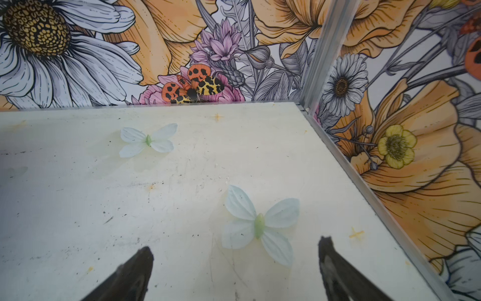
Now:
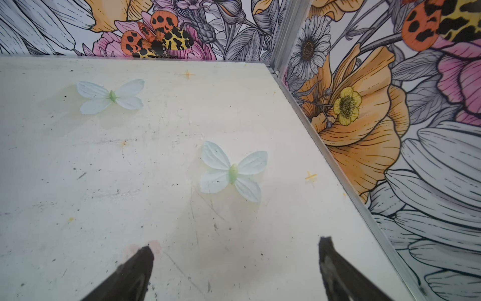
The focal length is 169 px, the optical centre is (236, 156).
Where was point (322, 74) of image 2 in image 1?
[360, 110]
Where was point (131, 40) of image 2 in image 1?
[170, 89]
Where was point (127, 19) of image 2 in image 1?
[168, 74]
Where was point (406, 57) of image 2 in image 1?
[477, 92]
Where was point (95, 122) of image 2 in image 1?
[129, 164]
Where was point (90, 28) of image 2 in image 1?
[138, 83]
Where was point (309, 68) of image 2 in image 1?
[343, 104]
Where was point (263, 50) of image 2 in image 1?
[292, 89]
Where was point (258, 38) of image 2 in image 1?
[287, 79]
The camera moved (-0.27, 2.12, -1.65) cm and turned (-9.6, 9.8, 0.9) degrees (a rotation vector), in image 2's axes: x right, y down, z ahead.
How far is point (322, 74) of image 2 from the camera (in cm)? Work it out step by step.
In image 1: (360, 110)
Lens distortion: small
Without the rotation = (360, 110) rotated by (9.6, -9.8, -0.9) degrees = (325, 83)
Disparity in y = 83 − 74 = 9 px, too small to triangulate
Estimated depth ≈ 35.7 cm
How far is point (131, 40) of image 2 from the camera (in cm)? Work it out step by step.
In image 1: (170, 89)
Lens distortion: small, but non-square pixels can throw off triangulation
Estimated depth ≈ 36.1 cm
